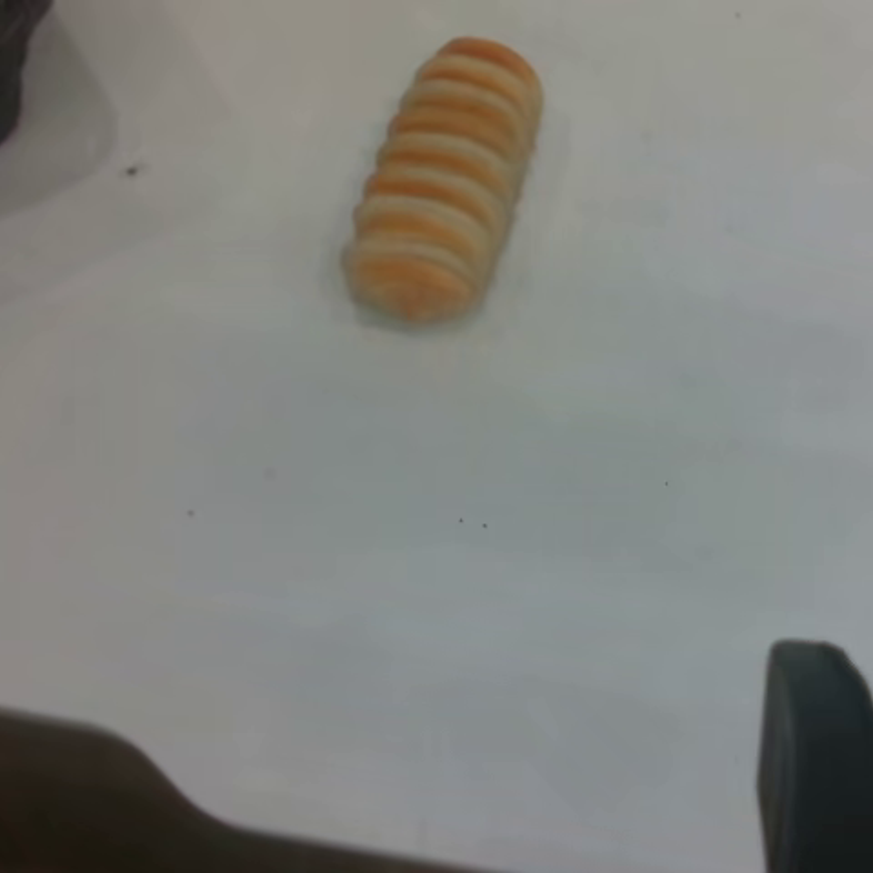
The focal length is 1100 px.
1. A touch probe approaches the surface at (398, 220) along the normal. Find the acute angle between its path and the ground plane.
73 degrees
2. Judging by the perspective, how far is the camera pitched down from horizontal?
64 degrees
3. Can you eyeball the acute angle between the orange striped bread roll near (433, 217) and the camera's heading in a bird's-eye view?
14 degrees
